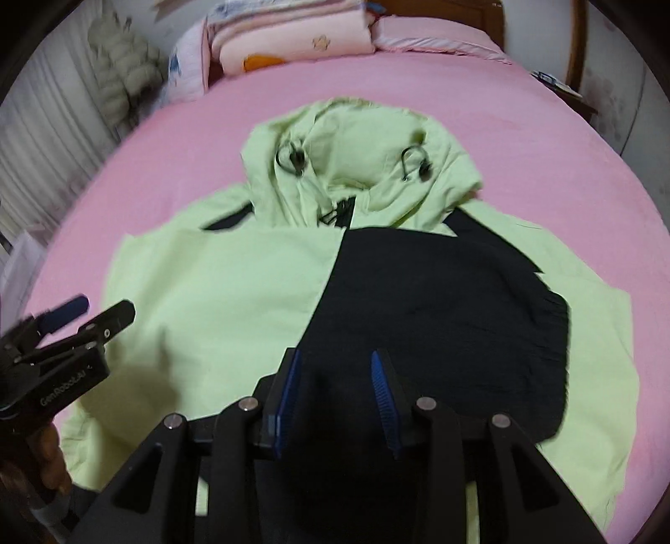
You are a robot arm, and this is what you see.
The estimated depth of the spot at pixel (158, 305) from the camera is 7.9 inches.
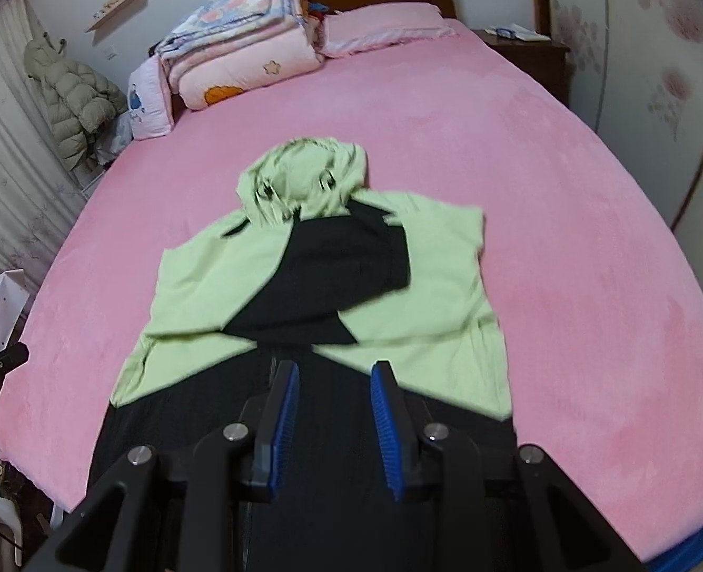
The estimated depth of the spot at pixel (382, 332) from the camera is 15.0 inches.
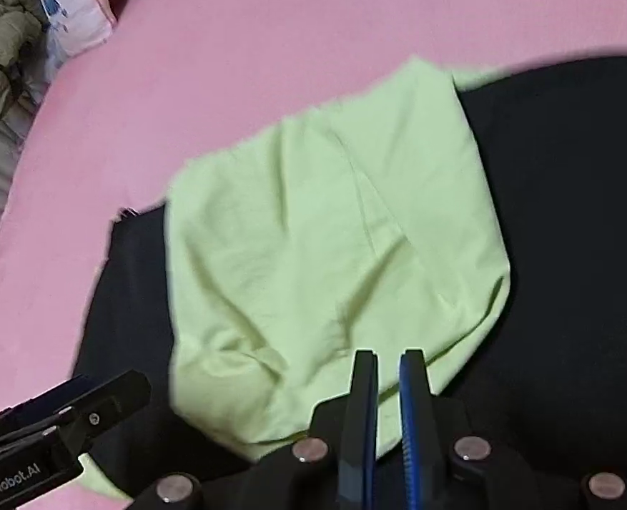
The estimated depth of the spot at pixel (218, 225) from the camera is 13.1 inches.
